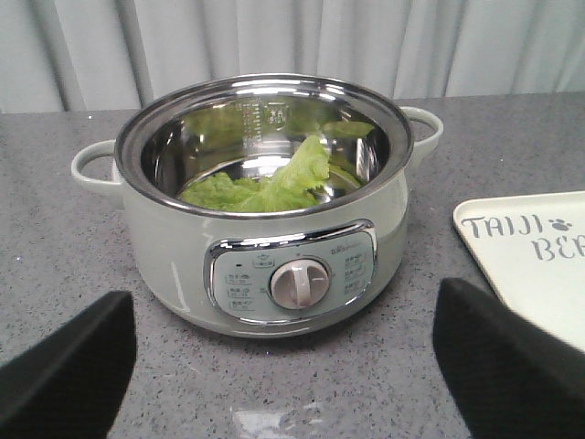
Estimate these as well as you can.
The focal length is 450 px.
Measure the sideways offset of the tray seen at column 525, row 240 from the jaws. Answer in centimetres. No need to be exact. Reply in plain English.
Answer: For the fingers to line up with the tray seen at column 525, row 240, the hand should shift 24 centimetres right.
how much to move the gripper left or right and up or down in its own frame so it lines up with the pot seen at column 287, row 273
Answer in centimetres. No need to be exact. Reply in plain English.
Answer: The alignment correction needed for the pot seen at column 287, row 273 in the gripper's own frame is 1 centimetre right and 8 centimetres down.
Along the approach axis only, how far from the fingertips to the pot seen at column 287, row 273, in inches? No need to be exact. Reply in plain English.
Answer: Along the gripper's pointing direction, the pot seen at column 287, row 273 lies ahead of the fingertips by 6 inches.
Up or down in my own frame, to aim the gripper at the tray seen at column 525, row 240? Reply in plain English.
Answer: In the gripper frame, the vertical direction toward the tray seen at column 525, row 240 is down.
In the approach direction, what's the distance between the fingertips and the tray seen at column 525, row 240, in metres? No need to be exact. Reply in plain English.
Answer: The forward distance from the fingertips along the tool axis to the tray seen at column 525, row 240 is 0.29 metres.
